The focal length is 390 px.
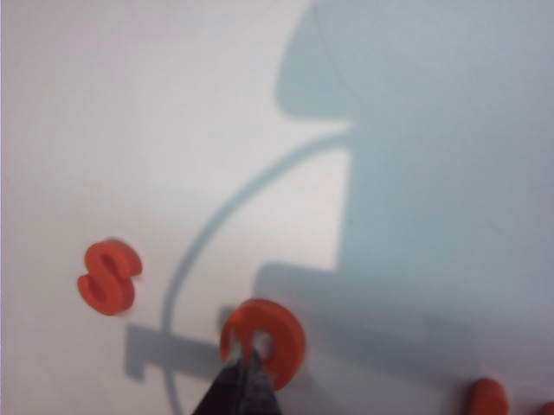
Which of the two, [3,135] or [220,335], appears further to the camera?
[3,135]

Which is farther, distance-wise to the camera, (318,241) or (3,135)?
(3,135)

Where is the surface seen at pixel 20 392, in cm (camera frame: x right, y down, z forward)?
(-10.3, 7.3, 15.4)

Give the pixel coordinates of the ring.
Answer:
[265, 339]

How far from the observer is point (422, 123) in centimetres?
9.2

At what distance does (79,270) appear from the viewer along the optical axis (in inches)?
5.35

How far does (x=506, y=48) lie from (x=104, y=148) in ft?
0.375

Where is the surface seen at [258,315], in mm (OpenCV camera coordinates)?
(-6, 29, 105)

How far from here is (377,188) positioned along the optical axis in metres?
0.098

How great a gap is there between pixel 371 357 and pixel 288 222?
4.1 centimetres

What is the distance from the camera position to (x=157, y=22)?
0.377ft

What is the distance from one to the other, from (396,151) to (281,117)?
0.031m

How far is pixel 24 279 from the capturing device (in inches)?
5.74

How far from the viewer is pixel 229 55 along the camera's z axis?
4.25 inches

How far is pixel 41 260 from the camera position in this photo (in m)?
0.142

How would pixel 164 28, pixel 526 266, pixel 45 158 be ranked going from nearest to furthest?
pixel 526 266
pixel 164 28
pixel 45 158

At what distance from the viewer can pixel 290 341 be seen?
10.3 centimetres

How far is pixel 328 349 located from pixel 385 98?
0.067m
